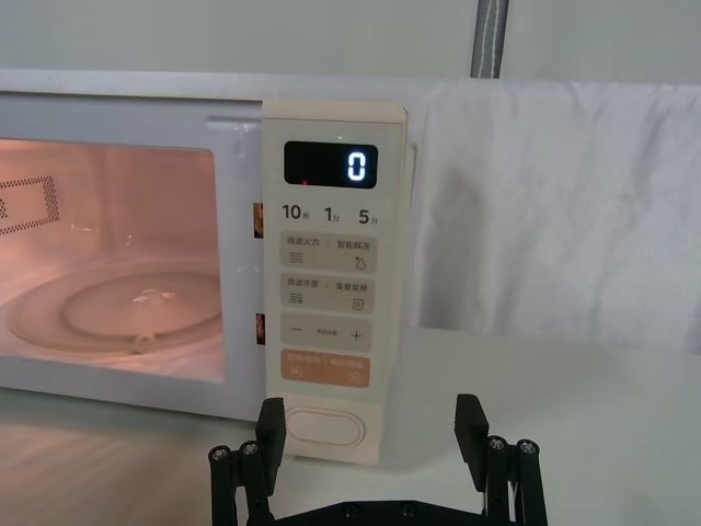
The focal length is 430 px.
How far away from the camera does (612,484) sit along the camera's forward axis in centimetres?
30.9

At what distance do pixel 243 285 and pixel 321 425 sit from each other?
0.11m

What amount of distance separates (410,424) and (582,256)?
352mm

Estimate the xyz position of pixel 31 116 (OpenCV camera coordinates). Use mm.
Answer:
(-184, -86, 246)

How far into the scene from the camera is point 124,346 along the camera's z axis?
1.210 feet

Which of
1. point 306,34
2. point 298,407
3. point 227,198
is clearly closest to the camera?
point 227,198

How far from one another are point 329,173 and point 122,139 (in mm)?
122

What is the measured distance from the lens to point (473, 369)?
44.5cm

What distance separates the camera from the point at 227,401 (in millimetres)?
306

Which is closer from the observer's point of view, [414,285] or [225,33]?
[414,285]

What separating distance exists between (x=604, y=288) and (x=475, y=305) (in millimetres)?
166

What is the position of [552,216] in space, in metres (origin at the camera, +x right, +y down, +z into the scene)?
(0.260, -0.063, 0.551)

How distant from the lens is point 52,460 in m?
0.30

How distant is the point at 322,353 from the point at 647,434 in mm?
298

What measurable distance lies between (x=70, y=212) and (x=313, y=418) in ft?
1.44

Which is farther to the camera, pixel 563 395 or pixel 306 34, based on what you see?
pixel 306 34

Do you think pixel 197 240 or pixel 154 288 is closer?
pixel 154 288

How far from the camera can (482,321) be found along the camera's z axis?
0.61m

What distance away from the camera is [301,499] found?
28.5 centimetres

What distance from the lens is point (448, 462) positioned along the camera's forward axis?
323 mm

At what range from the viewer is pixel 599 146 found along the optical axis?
518 mm

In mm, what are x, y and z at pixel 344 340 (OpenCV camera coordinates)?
(-3, 46, 268)

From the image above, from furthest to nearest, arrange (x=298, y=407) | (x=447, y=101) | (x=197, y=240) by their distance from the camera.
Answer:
(x=197, y=240) → (x=447, y=101) → (x=298, y=407)
